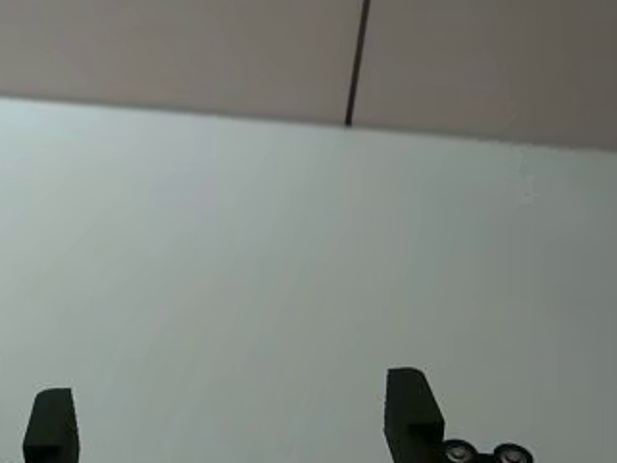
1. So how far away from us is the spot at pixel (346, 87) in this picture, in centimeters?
59.3 centimeters
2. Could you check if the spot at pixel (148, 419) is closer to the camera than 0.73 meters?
yes
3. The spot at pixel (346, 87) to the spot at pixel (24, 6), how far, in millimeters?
257 millimeters
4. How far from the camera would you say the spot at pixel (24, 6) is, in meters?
0.545 meters
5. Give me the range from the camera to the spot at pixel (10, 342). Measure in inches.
16.8 inches
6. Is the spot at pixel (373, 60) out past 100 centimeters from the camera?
no
